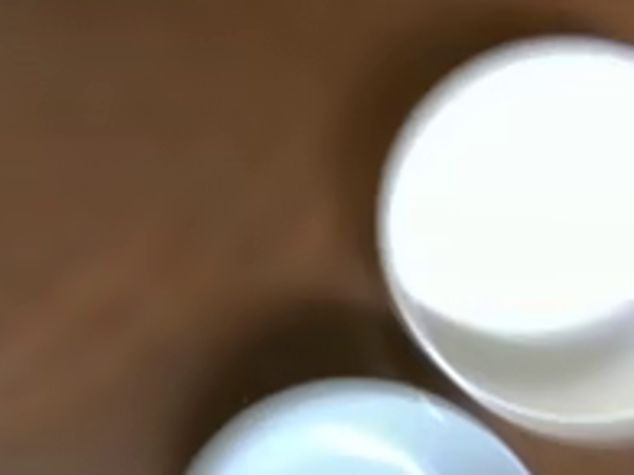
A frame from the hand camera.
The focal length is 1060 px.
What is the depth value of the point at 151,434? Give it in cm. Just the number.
36.8
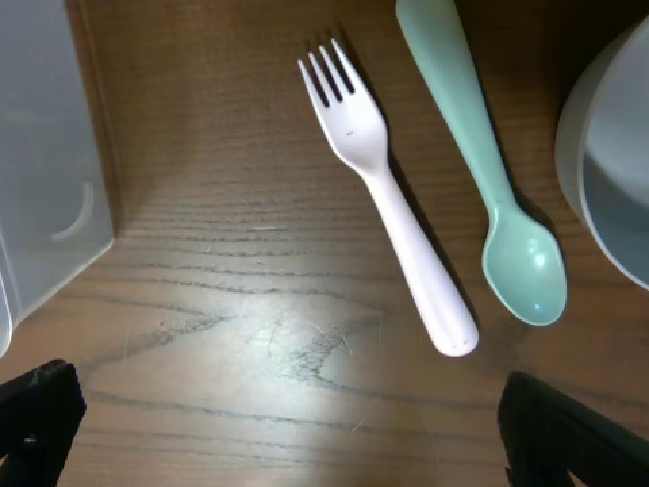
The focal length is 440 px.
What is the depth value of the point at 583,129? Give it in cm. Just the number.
16.1
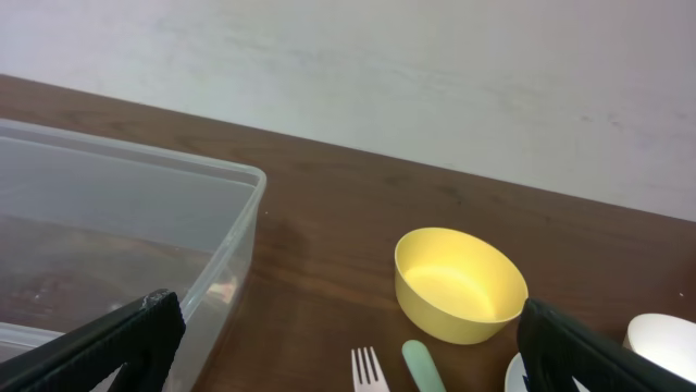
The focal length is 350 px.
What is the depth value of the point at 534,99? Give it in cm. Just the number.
52.9
